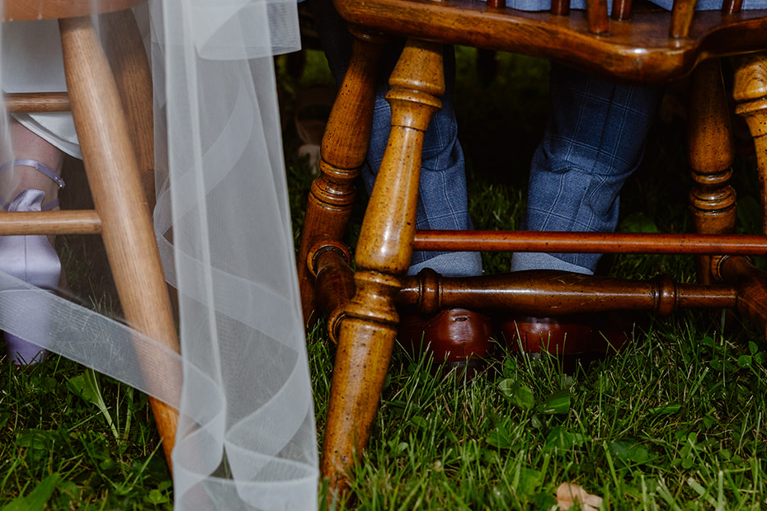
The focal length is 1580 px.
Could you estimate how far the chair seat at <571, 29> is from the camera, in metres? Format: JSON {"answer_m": 1.25}
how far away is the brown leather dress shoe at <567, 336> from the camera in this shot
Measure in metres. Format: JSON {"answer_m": 1.55}
